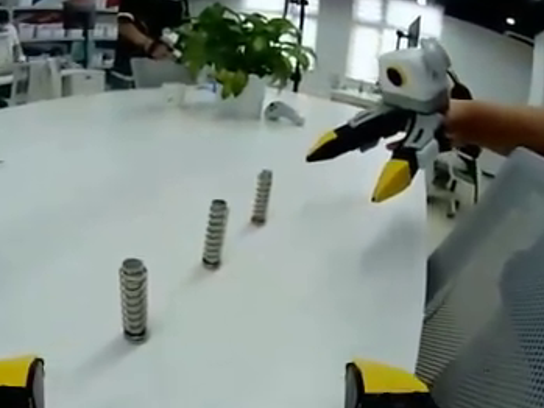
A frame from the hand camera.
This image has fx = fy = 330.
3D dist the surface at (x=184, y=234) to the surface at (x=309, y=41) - 544.8 cm.
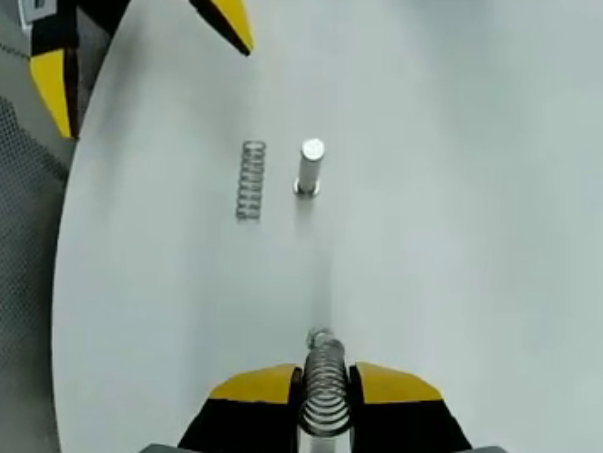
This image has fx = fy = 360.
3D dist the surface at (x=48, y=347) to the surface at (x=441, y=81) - 40.0 cm.
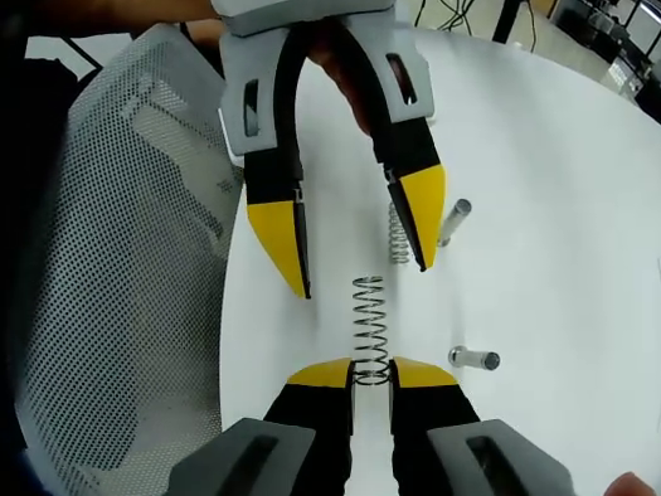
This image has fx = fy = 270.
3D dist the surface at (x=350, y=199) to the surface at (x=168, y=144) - 18.2 cm.
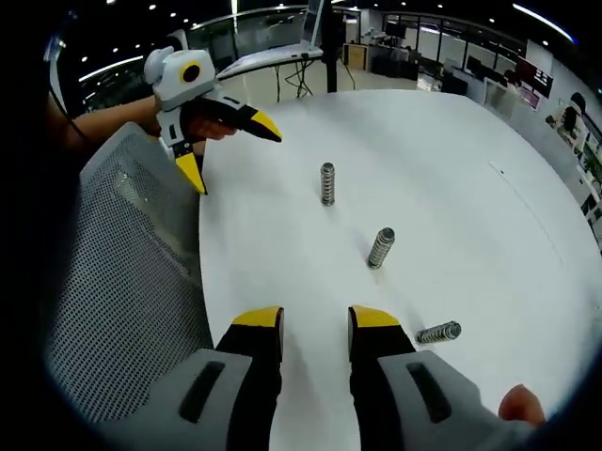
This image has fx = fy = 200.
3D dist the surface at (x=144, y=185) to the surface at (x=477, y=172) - 57.8 cm.
